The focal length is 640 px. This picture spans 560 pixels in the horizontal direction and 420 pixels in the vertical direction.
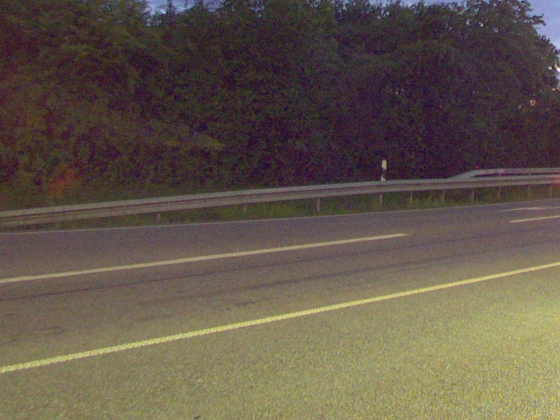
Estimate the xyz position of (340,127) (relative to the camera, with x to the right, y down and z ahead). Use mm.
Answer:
(2015, -2595, 20886)

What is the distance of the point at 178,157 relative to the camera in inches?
751

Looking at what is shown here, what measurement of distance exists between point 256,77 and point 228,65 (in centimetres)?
100

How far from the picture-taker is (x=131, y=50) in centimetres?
1777

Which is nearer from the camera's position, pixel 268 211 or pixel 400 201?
pixel 268 211

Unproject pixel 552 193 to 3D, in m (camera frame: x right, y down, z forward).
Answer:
(9.49, -0.49, 21.14)

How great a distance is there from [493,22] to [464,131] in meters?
4.16

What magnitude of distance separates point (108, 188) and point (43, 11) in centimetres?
547

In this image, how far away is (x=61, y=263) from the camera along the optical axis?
356 inches

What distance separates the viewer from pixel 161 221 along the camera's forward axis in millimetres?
14224

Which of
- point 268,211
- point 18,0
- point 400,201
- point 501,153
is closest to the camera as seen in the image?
point 268,211

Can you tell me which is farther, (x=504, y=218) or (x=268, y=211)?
(x=268, y=211)

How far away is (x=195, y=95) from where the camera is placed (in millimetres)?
19033

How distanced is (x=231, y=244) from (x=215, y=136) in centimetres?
914

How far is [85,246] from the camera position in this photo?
34.4ft

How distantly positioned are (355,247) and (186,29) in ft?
37.3

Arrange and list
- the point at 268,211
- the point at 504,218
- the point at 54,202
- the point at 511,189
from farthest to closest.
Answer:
the point at 511,189
the point at 54,202
the point at 268,211
the point at 504,218

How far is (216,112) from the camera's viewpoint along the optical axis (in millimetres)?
19205

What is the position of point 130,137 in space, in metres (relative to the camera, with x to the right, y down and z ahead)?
(-4.00, -1.94, 18.17)

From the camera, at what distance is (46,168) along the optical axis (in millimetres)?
17310

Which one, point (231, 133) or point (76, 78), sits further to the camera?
point (231, 133)

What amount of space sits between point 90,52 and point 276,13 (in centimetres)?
563

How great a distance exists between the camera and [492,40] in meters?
23.0
